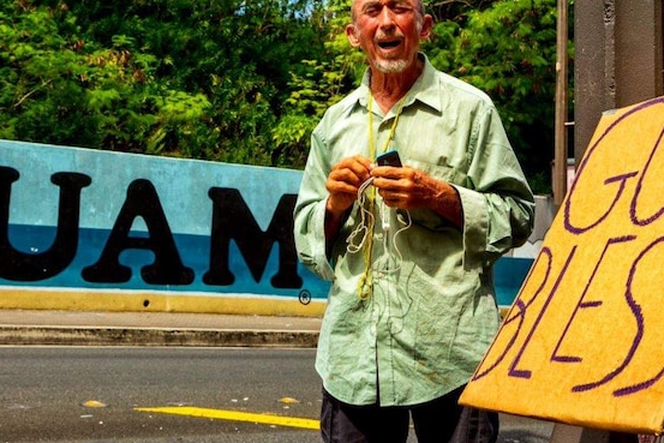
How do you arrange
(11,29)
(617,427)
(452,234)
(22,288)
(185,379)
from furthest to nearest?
1. (11,29)
2. (22,288)
3. (185,379)
4. (452,234)
5. (617,427)

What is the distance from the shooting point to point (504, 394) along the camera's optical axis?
2.90m

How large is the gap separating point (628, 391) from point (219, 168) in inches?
651

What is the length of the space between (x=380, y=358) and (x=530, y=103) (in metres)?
25.9

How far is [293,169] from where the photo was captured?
2007cm

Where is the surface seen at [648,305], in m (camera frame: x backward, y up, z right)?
(-2.70, -0.18, 0.68)

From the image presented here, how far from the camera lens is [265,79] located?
27.0 m

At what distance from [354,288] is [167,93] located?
20274mm

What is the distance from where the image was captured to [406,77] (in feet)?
11.0

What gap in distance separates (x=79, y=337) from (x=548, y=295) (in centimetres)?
1169

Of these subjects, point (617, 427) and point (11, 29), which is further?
point (11, 29)

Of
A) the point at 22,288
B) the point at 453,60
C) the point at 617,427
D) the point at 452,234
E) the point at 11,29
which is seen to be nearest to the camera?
the point at 617,427

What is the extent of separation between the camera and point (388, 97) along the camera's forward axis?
339 cm

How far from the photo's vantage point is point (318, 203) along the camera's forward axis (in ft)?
11.2

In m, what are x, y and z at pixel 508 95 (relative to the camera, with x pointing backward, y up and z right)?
(-28.09, 2.82, 3.94)

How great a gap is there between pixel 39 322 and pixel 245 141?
9.02 m

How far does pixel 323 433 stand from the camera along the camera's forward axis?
11.1ft

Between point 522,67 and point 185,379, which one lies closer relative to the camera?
point 185,379

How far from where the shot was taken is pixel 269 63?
89.4 ft

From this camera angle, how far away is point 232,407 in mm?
8606

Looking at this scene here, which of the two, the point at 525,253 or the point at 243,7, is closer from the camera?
the point at 525,253

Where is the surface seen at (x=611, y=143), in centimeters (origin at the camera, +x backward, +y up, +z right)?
(-332, 21, 74)

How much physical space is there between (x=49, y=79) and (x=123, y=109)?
1476mm
